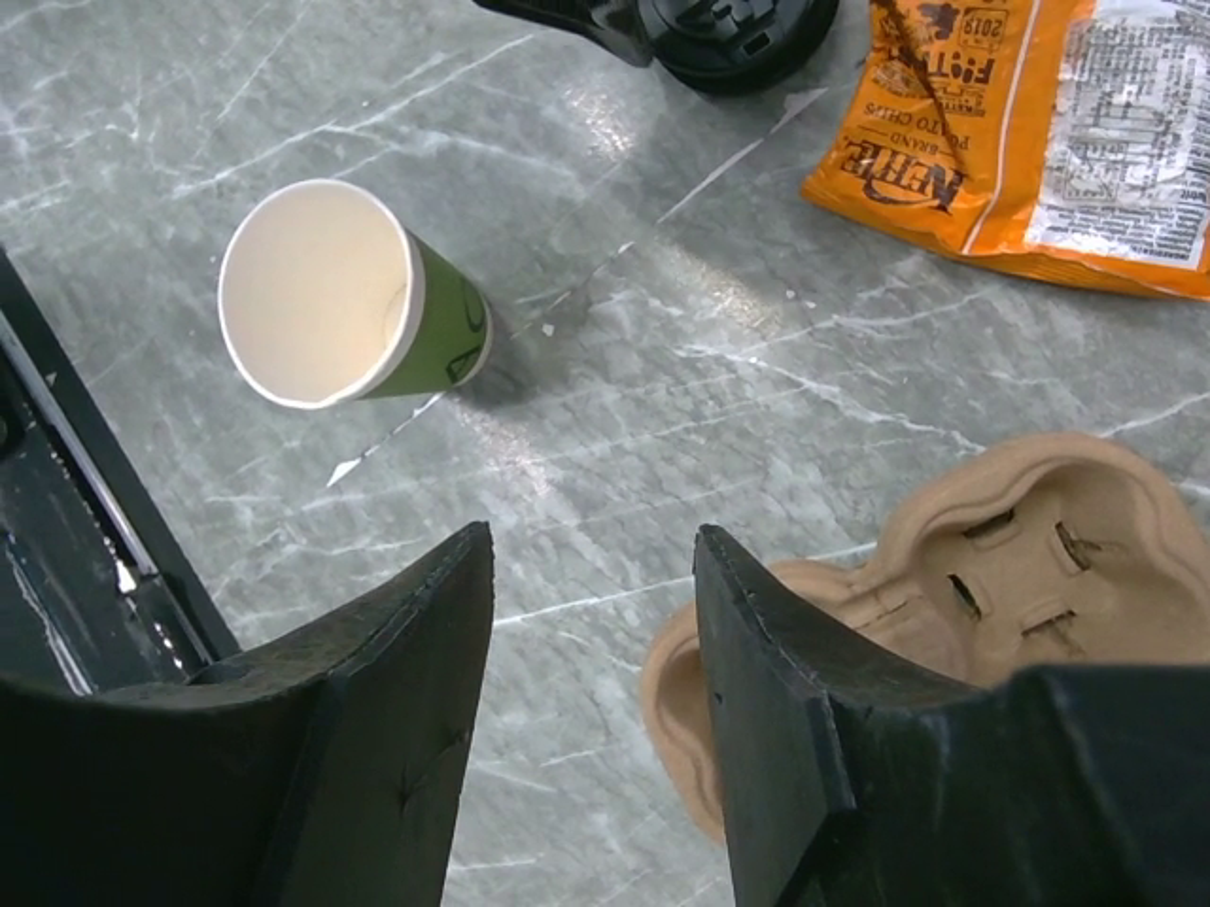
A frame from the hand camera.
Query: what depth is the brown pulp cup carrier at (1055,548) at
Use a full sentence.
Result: From the lens, the brown pulp cup carrier at (1055,548) is about 0.301m away.
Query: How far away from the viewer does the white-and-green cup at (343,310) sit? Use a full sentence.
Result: The camera sees the white-and-green cup at (343,310) at a depth of 0.336m.
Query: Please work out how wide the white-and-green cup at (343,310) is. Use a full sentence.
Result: The estimated width of the white-and-green cup at (343,310) is 0.098m.
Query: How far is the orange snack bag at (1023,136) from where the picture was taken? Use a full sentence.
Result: In this image, the depth of the orange snack bag at (1023,136) is roughly 0.307m.
